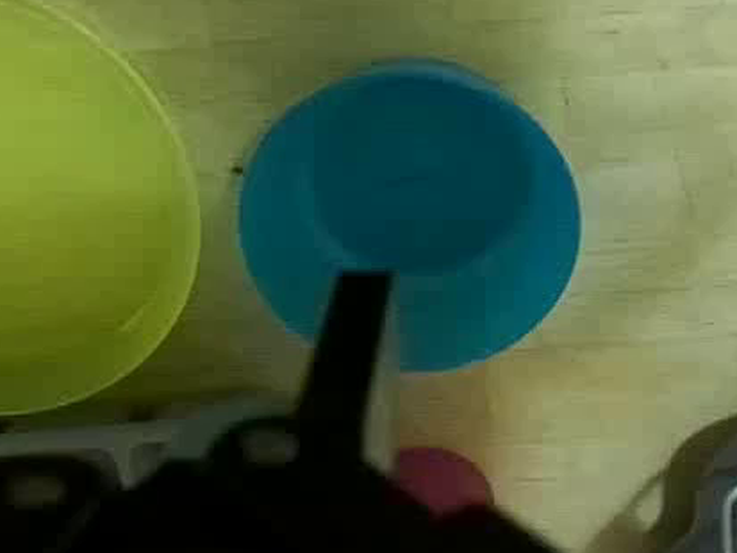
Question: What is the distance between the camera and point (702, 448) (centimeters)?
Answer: 55.0

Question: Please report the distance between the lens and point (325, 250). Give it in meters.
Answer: 0.512

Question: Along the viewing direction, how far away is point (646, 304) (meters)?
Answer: 0.518

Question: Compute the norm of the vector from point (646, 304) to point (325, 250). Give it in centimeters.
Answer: 13.0

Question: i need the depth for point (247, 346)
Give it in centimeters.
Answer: 54.3

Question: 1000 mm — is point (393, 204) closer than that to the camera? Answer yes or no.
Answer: yes

